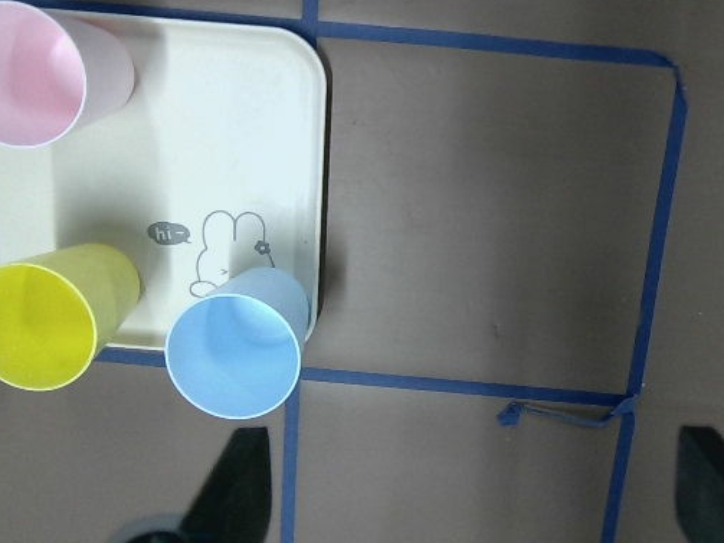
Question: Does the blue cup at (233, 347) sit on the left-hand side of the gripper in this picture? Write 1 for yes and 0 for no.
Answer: 1

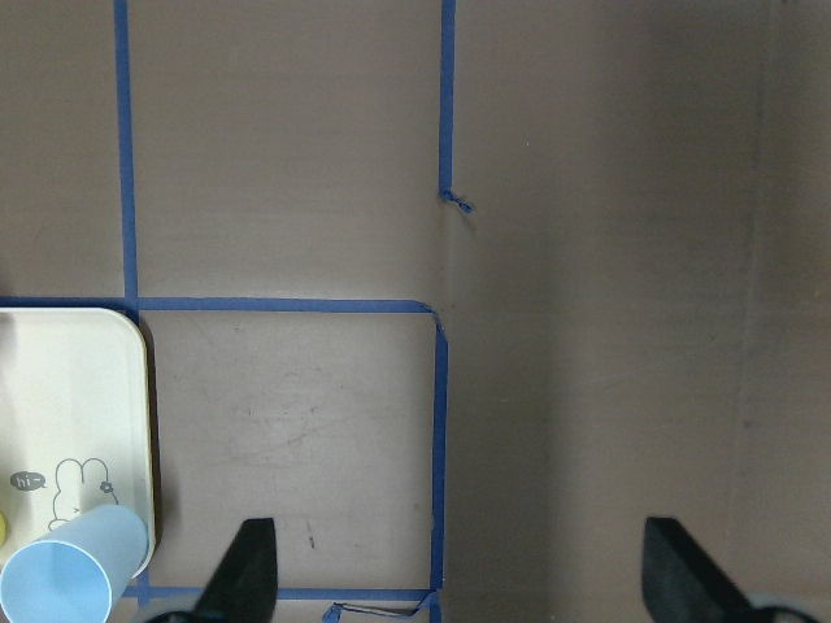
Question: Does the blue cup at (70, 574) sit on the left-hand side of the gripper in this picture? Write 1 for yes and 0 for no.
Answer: 1

